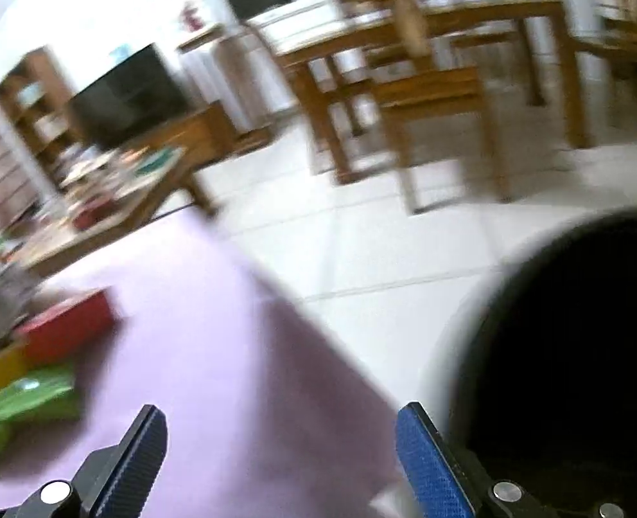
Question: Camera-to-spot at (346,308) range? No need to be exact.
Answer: Maybe 140 cm.

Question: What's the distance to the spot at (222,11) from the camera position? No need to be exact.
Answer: Its depth is about 317 cm.

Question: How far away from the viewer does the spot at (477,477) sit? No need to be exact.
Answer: Around 7 cm.

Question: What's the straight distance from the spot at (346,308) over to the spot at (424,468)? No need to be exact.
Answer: The distance is about 132 cm.

